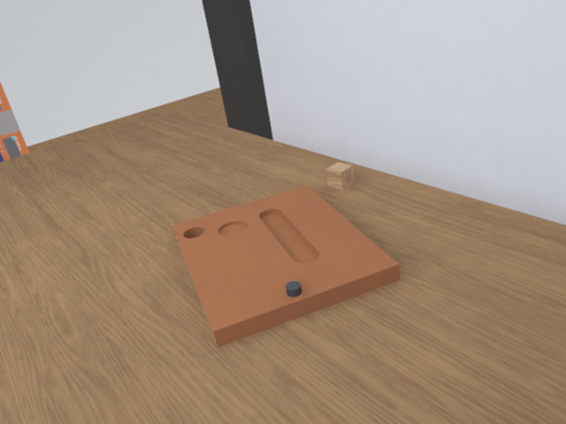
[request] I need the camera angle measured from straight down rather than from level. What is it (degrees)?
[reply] 63 deg
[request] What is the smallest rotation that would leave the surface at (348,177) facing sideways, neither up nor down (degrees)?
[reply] 0 deg
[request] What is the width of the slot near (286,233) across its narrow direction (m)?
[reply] 0.03 m
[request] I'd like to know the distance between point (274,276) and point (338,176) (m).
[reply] 0.22 m
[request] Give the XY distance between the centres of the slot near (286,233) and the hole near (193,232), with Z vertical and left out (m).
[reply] 0.11 m
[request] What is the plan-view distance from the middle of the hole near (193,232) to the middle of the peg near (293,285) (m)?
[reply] 0.17 m
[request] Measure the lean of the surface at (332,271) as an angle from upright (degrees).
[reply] 90 deg
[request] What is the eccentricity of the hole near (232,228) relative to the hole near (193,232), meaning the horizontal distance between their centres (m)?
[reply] 0.04 m
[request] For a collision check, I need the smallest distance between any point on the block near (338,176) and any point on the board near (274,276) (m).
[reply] 0.04 m
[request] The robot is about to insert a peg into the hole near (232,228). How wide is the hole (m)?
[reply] 0.03 m
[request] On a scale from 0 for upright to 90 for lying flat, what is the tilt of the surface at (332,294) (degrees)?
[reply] 0 deg
